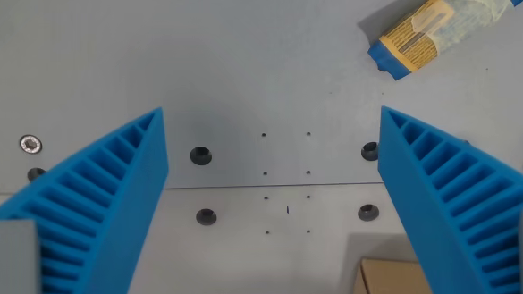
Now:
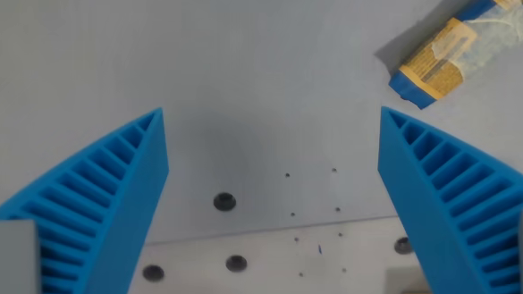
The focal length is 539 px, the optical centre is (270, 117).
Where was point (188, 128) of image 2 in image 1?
[171, 79]
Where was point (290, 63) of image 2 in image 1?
[276, 25]
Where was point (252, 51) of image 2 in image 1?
[241, 9]
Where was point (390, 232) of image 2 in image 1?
[356, 199]
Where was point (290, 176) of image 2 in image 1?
[265, 136]
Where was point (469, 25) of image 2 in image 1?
[448, 2]
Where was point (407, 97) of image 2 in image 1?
[384, 67]
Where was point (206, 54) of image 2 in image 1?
[195, 8]
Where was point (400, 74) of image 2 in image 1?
[379, 44]
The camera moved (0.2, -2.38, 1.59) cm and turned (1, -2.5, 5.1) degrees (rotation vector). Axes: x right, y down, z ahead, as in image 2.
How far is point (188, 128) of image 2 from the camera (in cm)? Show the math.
In image 1: (171, 79)
Lens distortion: small
Corrected for the turn = (171, 79) rotated by (-1, 2.5, -5.1) degrees = (193, 97)
Shift in y = 97 - 128 = -31 px
Pixels from centre = 97 - 117 = -20 px
Depth = (focal length * move down - pixels from centre * move ahead) / shift = (539 * (-2.38) - (-20) * 1.59) / (-31) = (-1282.82 - (-31.8)) / (-31) = -1251.02 / (-31) = 40.4 cm
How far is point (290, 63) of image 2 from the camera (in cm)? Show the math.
In image 1: (276, 25)
Lens distortion: small
Corrected for the turn = (276, 25) rotated by (-1, 2.5, -5.1) degrees = (292, 33)
Shift in y = 33 - 63 = -30 px
Pixels from centre = 33 - 117 = -84 px
Depth = (focal length * move down - pixels from centre * move ahead) / shift = (539 * (-2.38) - (-84) * 1.59) / (-30) = (-1282.82 - (-133.56)) / (-30) = -1149.26 / (-30) = 38.3 cm
